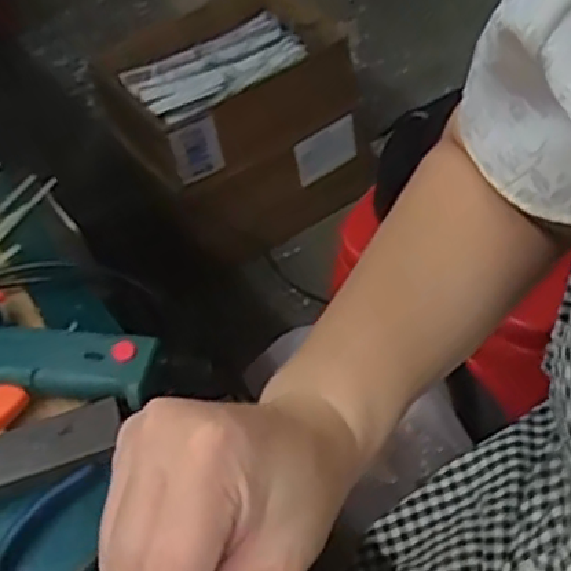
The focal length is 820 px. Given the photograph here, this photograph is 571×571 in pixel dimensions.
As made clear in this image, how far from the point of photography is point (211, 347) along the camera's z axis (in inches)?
56.59

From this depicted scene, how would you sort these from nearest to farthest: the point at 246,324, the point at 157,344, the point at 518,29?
the point at 518,29
the point at 157,344
the point at 246,324

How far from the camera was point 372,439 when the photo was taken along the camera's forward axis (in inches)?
12.81

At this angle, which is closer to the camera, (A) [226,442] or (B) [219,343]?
(A) [226,442]

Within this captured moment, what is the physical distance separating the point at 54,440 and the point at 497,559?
0.262 meters

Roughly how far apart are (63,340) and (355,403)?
0.189 m

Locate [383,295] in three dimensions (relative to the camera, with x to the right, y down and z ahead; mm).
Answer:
(44, 4, 368)

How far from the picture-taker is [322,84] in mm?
1325

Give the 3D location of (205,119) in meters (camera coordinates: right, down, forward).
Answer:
(-0.112, -0.236, 1.202)

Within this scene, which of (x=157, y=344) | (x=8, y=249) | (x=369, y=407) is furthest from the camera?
(x=8, y=249)

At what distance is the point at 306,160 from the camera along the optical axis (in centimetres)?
134.8

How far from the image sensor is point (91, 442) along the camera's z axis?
0.417m

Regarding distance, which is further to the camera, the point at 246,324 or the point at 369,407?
the point at 246,324

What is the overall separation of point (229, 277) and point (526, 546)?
0.996 meters

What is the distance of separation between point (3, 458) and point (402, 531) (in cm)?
25.9

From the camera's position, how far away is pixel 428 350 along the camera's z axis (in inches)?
13.96

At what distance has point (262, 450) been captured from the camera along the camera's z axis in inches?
10.68

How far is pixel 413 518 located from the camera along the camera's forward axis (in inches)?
21.03

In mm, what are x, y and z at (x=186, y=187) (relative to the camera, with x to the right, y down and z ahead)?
(-147, -145, 1259)

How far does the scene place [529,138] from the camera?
1.127ft

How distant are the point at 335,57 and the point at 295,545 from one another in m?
1.113
